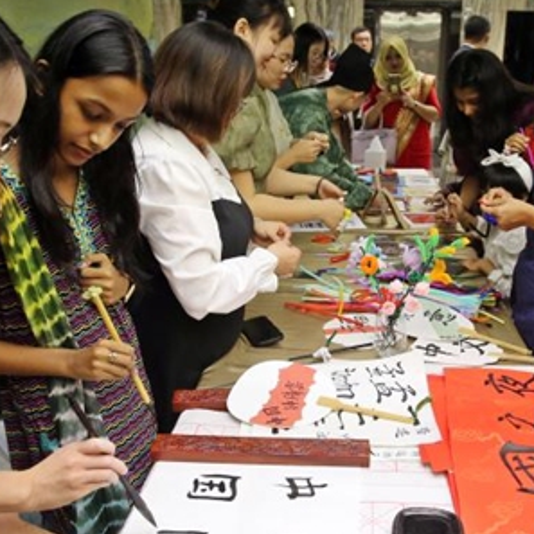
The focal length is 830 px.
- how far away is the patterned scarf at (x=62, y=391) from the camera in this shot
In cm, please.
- 138.6 centimeters, roughly.
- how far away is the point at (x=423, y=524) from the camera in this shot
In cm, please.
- 111.5 centimeters, roughly.
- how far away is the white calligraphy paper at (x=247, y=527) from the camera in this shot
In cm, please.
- 115.0 centimeters, roughly.
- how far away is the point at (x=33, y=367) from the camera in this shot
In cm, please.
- 135.7 centimeters, roughly.
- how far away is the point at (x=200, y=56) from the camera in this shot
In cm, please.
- 163.6 centimeters, roughly.
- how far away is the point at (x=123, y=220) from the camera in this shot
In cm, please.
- 153.5 centimeters, roughly.
